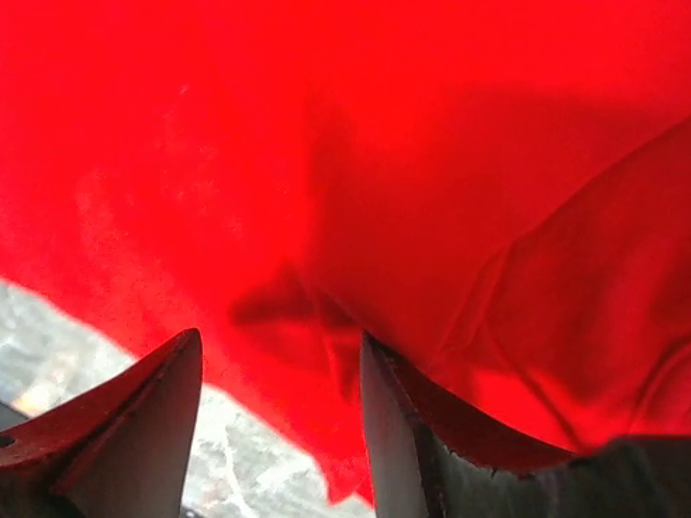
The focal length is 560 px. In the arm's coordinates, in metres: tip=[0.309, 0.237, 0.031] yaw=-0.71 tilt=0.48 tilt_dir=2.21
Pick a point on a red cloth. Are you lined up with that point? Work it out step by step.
Red cloth: at (453, 148)
Where the gripper would land: (289, 326)
Offset right in the picture ≈ 0.031 m
Offset up in the picture ≈ 0.060 m
Picture right, in the arm's axes = (cos(yaw), sin(yaw)) = (cos(-0.71), sin(-0.71)) = (0.758, -0.652)
Picture up, in the arm's axes = (-sin(yaw), cos(yaw)) = (0.652, 0.758)
Move = offset right × picture right + offset up × picture up = 0.031 × (0.758, -0.652) + 0.060 × (0.652, 0.758) = (0.063, 0.025) m
New position = tip + move = (0.309, 0.237) + (0.063, 0.025) = (0.372, 0.262) m
Distance to move = √(0.063² + 0.025²) = 0.068 m
Lined up (within 0.02 m)? 0.068 ≥ 0.02, so no
